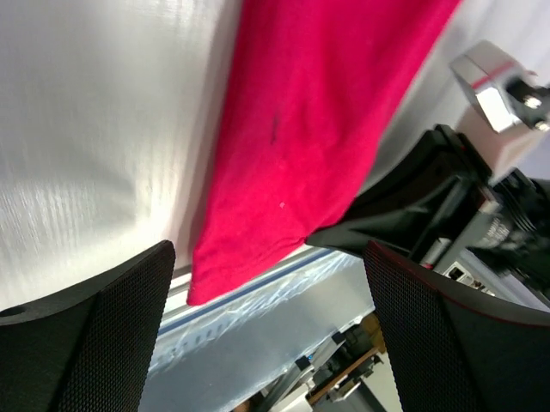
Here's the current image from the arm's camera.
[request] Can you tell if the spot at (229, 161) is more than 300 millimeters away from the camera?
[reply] No
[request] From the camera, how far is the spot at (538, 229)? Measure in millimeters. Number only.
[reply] 235
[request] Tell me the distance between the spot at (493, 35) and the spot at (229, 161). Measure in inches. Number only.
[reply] 8.8
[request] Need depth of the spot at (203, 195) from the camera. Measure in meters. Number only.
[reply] 0.170
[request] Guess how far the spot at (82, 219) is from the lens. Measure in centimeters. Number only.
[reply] 13.4
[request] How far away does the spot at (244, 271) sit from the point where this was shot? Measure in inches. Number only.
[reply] 8.7
